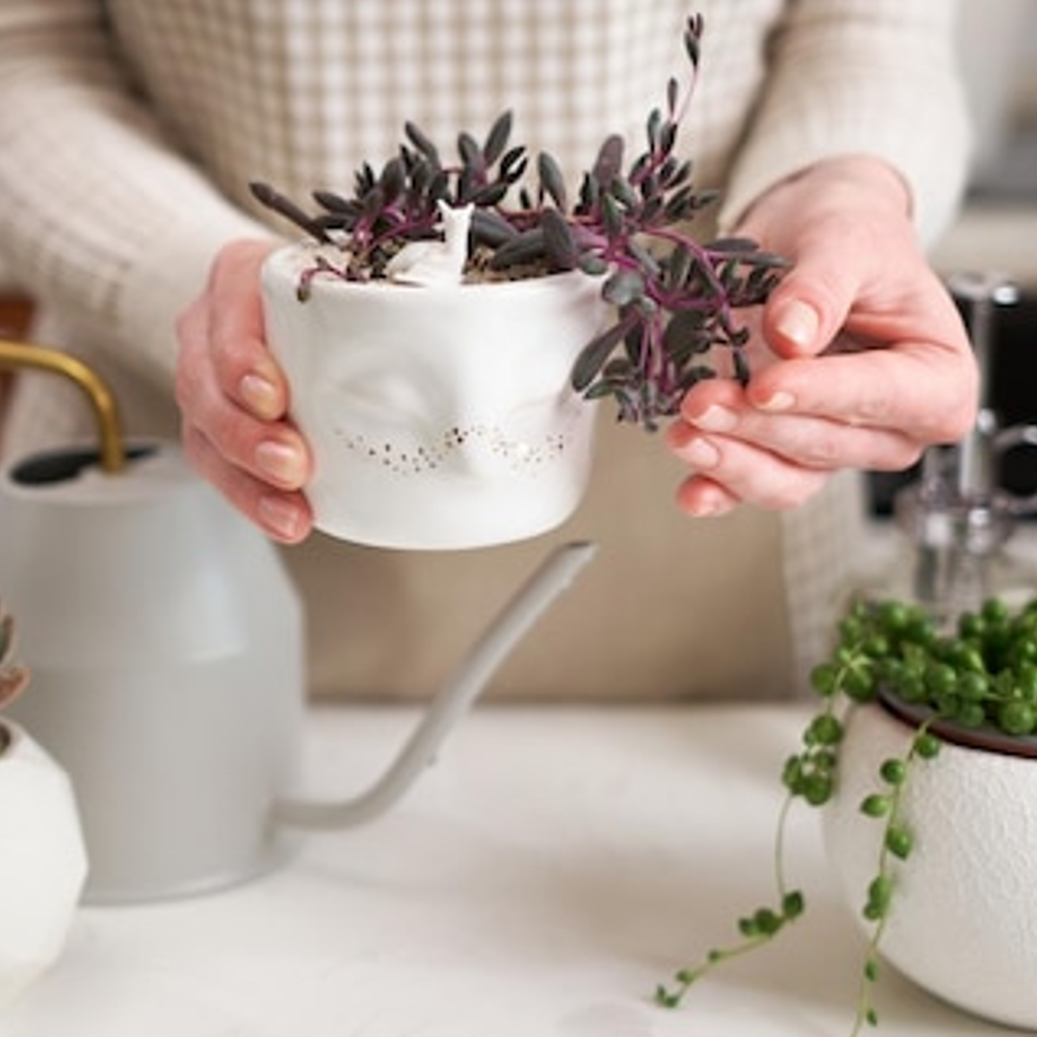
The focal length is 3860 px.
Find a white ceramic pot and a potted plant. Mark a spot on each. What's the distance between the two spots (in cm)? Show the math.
White ceramic pot: at (436, 404), depth ≈ 104.3 cm
Potted plant: at (495, 325), depth ≈ 103.0 cm
Offset across the image ≈ 2.6 cm
Depth offset = 104.3 - 103.0 = 1.3 cm
Straight-line distance = √(offset across the image² + depth offset²) = √(2.6² + 1.3²) = 2.9 cm
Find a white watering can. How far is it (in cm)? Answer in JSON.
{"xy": [161, 642], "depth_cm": 116.9}
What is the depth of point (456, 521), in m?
1.067
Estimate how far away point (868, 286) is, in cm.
110.1
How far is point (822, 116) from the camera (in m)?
1.294
